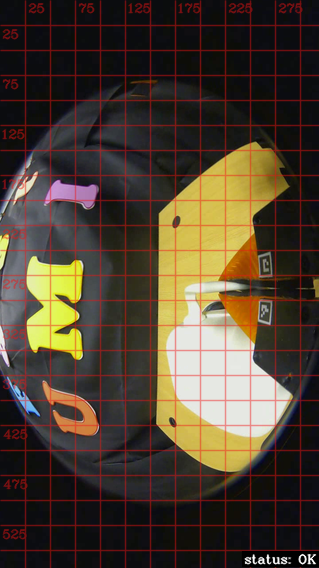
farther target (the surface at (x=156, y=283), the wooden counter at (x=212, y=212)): the surface at (x=156, y=283)
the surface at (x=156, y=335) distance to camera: 548 mm
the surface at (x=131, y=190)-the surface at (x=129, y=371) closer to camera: the surface at (x=129, y=371)
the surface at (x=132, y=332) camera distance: 489 mm
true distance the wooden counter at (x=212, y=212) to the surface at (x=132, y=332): 514 mm
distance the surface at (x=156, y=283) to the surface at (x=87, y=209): 470 mm
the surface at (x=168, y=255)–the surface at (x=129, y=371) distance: 495 mm
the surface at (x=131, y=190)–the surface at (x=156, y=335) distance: 684 mm
